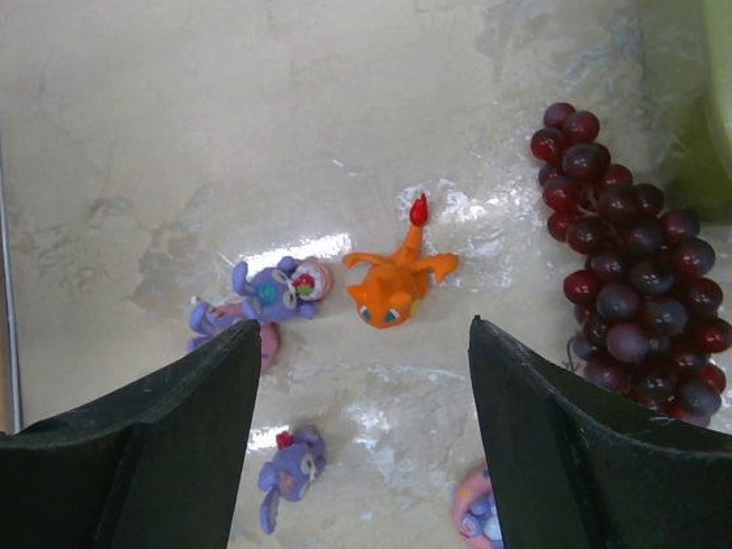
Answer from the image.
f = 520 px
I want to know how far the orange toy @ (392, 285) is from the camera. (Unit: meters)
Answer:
0.300 m
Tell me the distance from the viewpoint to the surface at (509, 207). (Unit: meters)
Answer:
0.337 m
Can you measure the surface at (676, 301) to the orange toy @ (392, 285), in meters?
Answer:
0.147 m
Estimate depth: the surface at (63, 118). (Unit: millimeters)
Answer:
437 mm
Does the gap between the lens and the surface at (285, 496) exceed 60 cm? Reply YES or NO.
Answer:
NO
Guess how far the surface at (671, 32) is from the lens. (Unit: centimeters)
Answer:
23.0 cm
